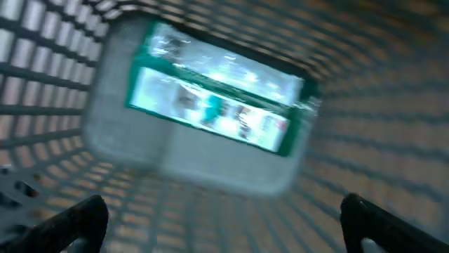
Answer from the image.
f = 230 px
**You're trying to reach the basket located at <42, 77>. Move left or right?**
left

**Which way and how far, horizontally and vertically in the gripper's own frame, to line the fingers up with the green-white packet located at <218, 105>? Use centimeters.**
left by 1.1 / down by 6.0

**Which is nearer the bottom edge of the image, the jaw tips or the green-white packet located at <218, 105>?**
the jaw tips

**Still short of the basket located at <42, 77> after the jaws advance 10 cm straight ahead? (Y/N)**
Y

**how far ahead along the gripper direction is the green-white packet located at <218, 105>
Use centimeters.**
27.8

